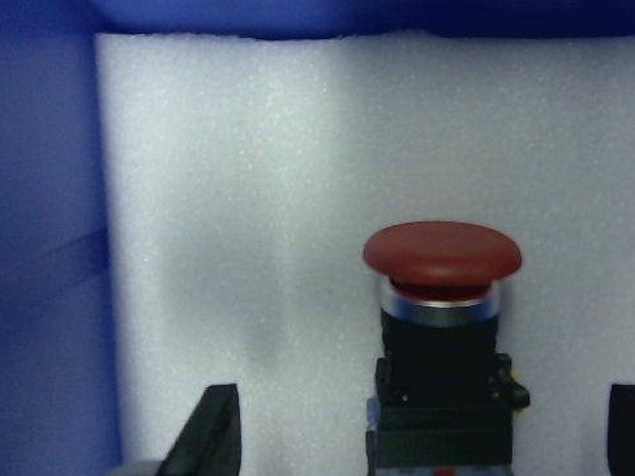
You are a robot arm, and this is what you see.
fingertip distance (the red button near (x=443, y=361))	23 mm
